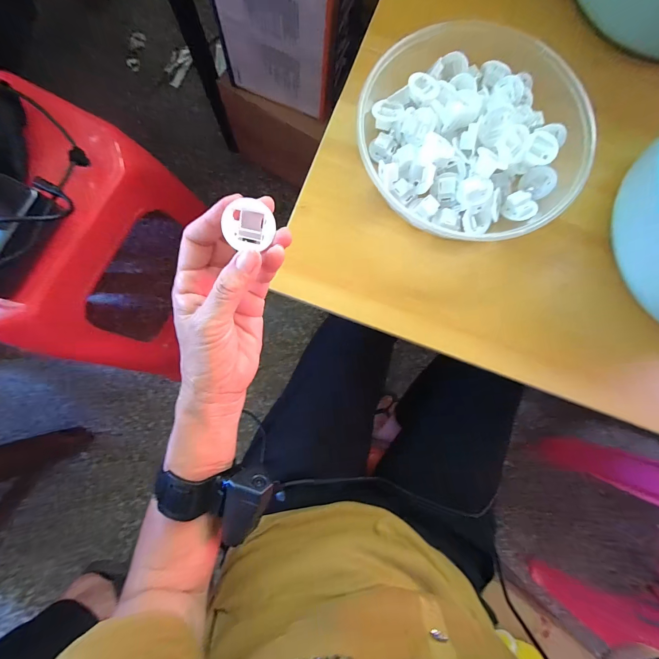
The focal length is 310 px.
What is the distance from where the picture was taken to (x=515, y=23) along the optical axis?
1.396 ft

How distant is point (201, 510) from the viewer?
262 millimetres

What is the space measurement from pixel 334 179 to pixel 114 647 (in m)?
0.40

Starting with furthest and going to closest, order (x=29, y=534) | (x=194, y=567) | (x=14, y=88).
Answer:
(x=29, y=534) > (x=14, y=88) > (x=194, y=567)

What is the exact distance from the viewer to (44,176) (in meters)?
0.37

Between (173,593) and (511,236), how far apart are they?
429 mm

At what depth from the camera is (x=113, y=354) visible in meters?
0.55

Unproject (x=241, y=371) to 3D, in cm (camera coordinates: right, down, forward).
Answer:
(-6.9, 3.3, 24.0)

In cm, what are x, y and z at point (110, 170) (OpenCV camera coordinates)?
(-29.0, -21.0, 40.6)

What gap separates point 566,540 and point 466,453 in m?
0.69

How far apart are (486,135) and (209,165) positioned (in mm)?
815

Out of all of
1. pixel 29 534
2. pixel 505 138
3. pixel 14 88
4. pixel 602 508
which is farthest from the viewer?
pixel 602 508

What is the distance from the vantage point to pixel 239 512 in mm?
252

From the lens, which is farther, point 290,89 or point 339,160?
point 290,89

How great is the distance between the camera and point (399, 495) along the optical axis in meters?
0.42

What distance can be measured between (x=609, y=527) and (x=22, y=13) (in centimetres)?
174.5

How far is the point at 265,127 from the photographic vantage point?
2.832 feet

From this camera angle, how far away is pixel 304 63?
0.55 metres

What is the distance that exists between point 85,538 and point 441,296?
101.1 cm

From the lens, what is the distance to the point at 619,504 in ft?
2.67

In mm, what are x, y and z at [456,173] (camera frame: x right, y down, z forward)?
(130, -160, 314)

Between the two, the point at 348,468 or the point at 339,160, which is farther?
the point at 348,468

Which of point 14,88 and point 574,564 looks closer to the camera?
point 14,88
